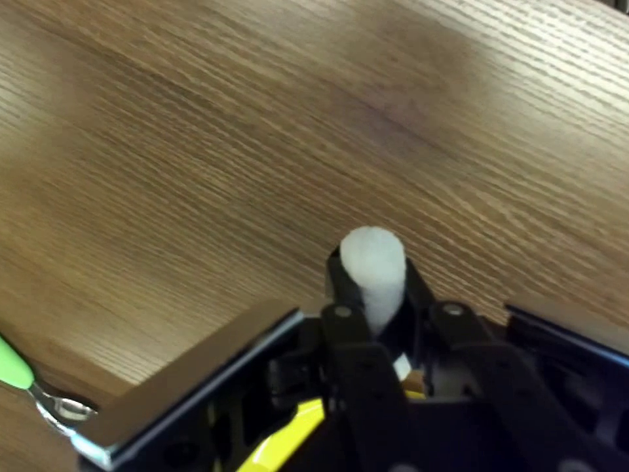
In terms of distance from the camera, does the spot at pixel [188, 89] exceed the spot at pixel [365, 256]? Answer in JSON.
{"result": true}
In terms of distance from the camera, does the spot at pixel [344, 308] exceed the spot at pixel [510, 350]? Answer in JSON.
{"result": true}
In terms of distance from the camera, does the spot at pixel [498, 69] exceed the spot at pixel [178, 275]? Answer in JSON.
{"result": false}
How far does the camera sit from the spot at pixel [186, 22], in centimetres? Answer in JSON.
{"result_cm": 21.4}
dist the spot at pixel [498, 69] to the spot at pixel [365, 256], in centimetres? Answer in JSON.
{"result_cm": 11.1}
